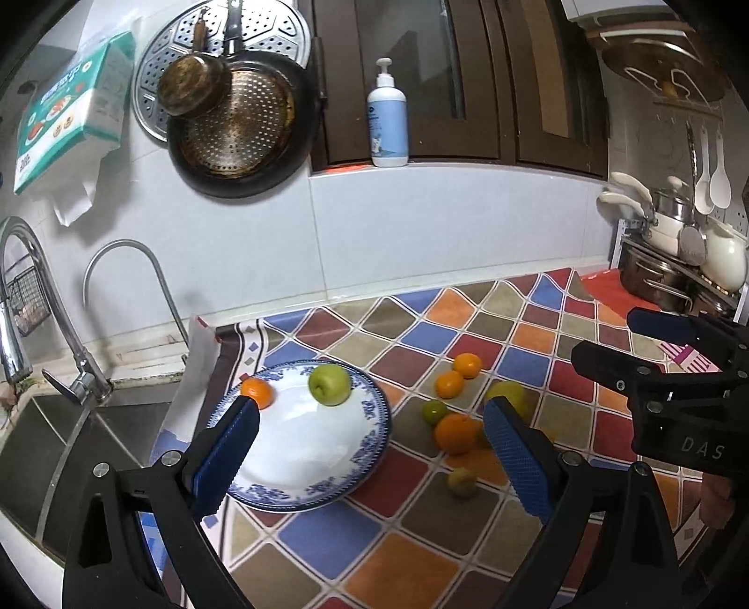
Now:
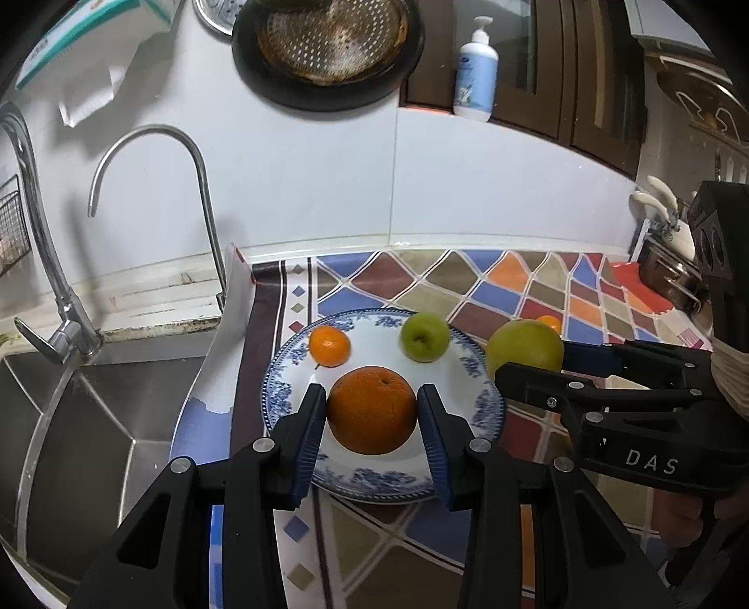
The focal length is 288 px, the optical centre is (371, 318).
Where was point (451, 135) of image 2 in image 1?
[367, 188]
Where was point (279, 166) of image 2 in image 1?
[223, 246]
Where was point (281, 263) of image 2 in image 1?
[236, 325]
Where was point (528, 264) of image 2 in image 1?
[471, 298]
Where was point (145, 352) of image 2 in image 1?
[143, 397]
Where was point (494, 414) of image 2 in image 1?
[372, 452]
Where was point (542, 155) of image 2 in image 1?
[473, 183]
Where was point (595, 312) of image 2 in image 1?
[548, 337]
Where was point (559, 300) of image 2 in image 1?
[503, 331]
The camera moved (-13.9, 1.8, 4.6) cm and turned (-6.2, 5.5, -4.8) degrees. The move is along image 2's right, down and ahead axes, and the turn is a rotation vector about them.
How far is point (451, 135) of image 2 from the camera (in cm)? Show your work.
Match in image 1: (367, 188)
Lens distortion: too large to triangulate
Depth by eye ≈ 33.0 cm
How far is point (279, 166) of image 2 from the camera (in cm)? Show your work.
Match in image 1: (223, 246)
Lens distortion: too large to triangulate
Depth by eye ≈ 31.3 cm
